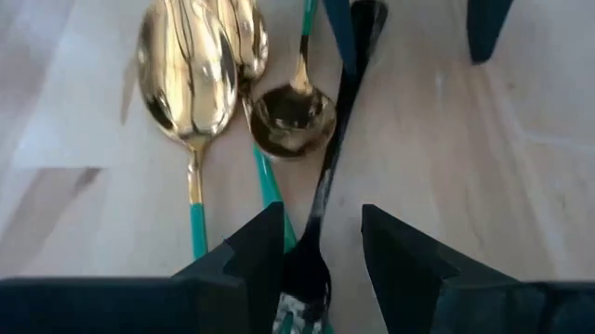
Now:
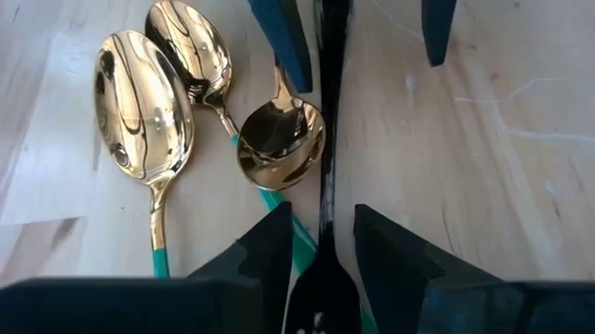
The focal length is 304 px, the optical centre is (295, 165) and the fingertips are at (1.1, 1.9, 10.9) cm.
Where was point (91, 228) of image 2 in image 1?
[116, 180]
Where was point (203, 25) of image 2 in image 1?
[249, 0]
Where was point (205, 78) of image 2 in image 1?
[242, 61]
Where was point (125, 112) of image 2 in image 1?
[173, 60]
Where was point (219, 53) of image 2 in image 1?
[260, 31]
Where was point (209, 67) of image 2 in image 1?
[247, 49]
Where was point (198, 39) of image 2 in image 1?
[242, 16]
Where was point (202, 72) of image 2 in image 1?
[240, 55]
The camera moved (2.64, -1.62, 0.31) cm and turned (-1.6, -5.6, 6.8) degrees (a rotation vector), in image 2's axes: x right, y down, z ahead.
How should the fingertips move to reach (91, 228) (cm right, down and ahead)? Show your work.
Match in image 1: (116, 180)
Lens distortion: small
With the camera's turn undone = (116, 180) rotated by (1.6, 5.6, -6.8) degrees = (157, 189)
Disparity in x = 157 − 91 = 66 px
Pixels from centre = 157 − 295 = -138 px
Depth = (focal length × move right − pixels from centre × move ahead) / disparity = (304 × 2.64 − (-138) × 0.31) / 66 = (802.56 − (-42.78)) / 66 = 845.34 / 66 = 12.8 cm
Right of the camera = (x − centre x) × depth / focal length = (91 − 295) × 12.8 / 304 = -8.6 cm
Down from the camera = (y − centre y) × depth / focal length = (228 − 165) × 12.8 / 304 = 2.7 cm
From the fingertips = (right, down, depth) − fingertips = (-8.6, 2.7, 12.8) − (1.1, 1.9, 10.9) = (-9.7, 0.8, 1.9) cm
Between the fingers? no
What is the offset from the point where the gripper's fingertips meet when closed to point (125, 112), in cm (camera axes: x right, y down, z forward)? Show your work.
Match in image 1: (173, 60)
Lens distortion: small
With the camera's turn undone = (173, 60) rotated by (1.6, 5.6, -6.8) degrees = (194, 67)
Disparity in x = 194 − 125 = 69 px
Pixels from centre = 194 − 295 = -101 px
Depth = (focal length × move right − pixels from centre × move ahead) / disparity = (304 × 2.64 − (-101) × 0.31) / 69 = (802.56 − (-31.31)) / 69 = 833.87 / 69 = 12.1 cm
Right of the camera = (x − centre x) × depth / focal length = (125 − 295) × 12.1 / 304 = -6.8 cm
Down from the camera = (y − centre y) × depth / focal length = (112 − 165) × 12.1 / 304 = -2.1 cm
From the fingertips = (right, down, depth) − fingertips = (-6.8, -2.1, 12.1) − (1.1, 1.9, 10.9) = (-7.9, -4.0, 1.2) cm
Between the fingers? no
